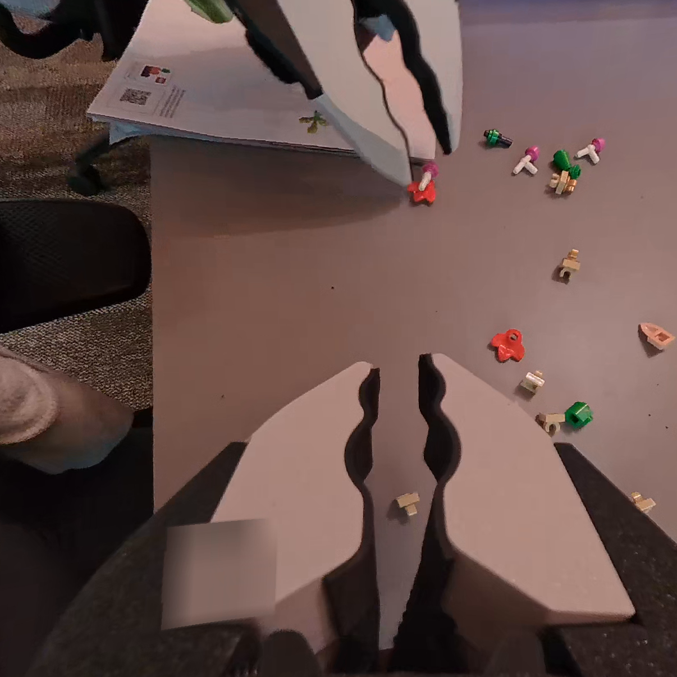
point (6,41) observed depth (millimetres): 853
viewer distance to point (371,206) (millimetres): 240
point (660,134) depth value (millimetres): 255
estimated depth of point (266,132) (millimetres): 265
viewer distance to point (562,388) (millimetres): 183
